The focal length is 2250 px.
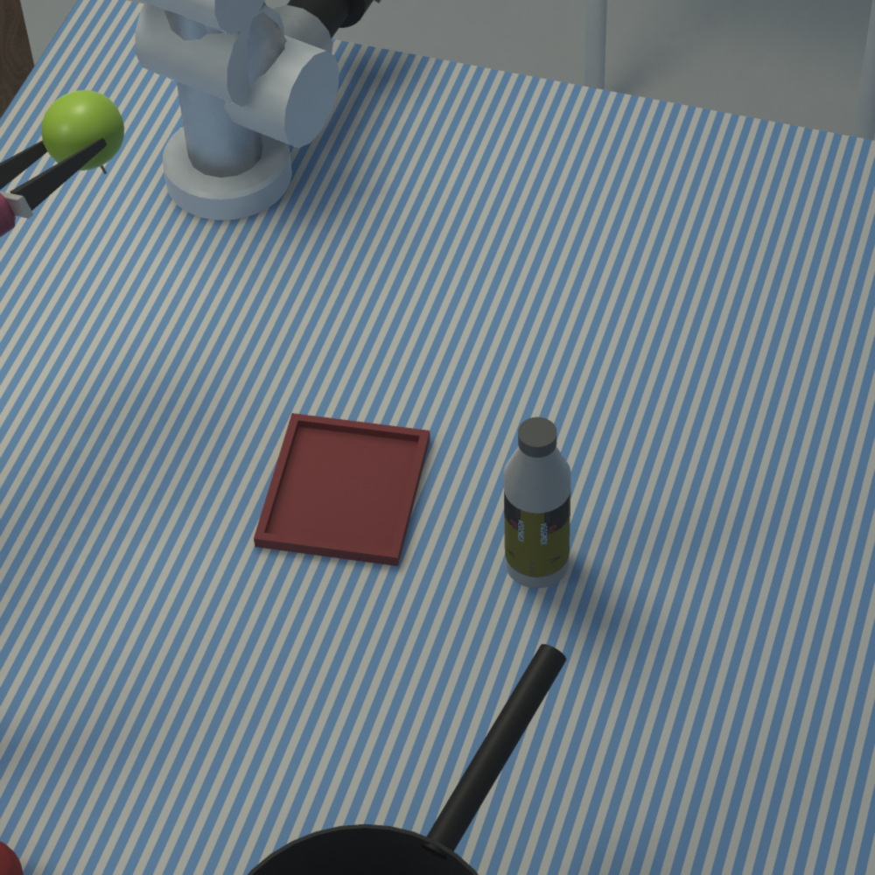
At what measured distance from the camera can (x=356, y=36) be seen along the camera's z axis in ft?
10.788

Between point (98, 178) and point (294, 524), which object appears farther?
point (98, 178)

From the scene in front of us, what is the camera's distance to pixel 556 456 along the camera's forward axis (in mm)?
1733

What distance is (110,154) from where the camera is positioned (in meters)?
1.780

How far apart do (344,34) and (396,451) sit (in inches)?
59.02

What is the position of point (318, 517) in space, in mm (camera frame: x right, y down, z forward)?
(-100, 67, 1879)

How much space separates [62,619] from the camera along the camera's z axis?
182.4cm

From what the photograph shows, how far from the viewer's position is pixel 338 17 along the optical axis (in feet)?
6.916

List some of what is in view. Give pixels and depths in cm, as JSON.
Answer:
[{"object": "bottle", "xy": [537, 507], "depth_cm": 174.7}]

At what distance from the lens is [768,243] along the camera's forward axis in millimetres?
2073

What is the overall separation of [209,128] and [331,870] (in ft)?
2.494

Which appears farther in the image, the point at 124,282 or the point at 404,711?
the point at 124,282

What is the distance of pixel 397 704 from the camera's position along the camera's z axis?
1.761m

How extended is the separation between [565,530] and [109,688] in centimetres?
38.2

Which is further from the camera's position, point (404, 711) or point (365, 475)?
point (365, 475)

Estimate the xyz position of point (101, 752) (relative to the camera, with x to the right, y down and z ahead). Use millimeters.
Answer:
(-261, 244, 1741)

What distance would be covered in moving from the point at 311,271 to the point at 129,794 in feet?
1.853

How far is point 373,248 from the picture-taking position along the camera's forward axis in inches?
82.07
